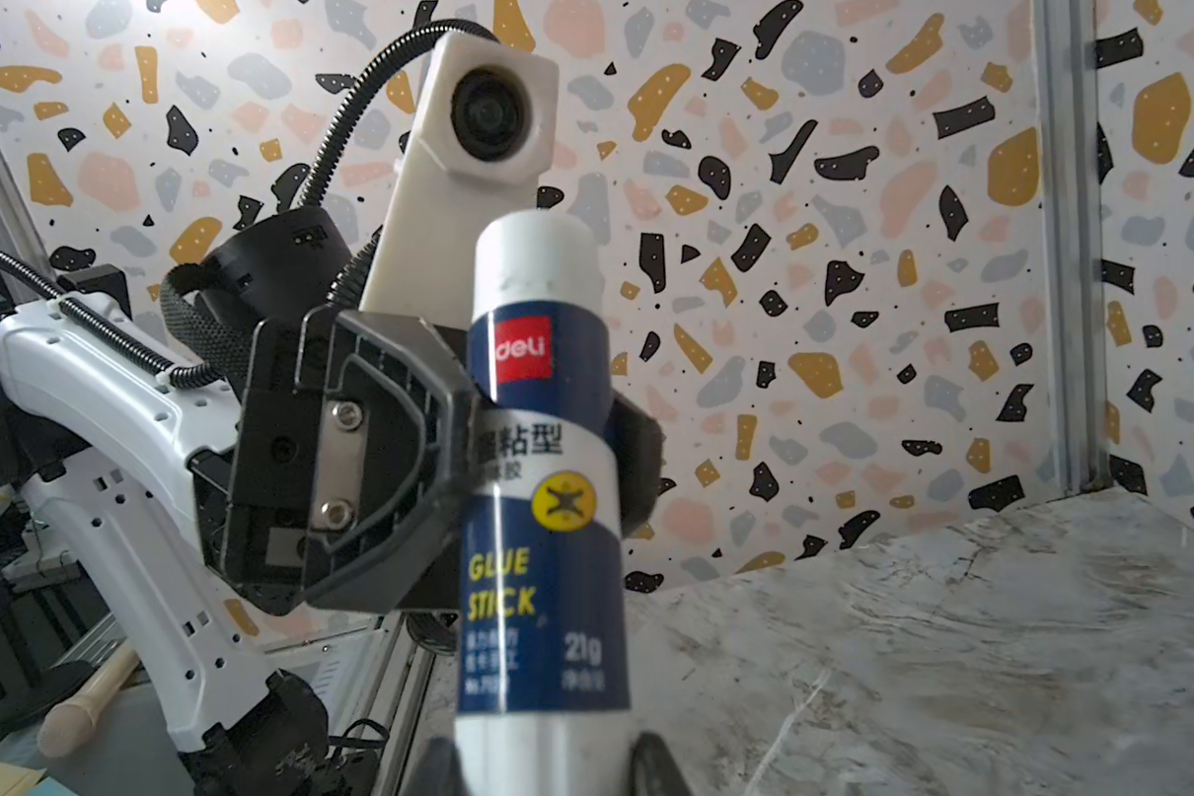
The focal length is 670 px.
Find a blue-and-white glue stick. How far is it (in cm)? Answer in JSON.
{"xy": [543, 719], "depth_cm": 8.5}
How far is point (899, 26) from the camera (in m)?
0.624
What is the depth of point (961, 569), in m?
0.612
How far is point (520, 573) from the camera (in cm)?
9.1
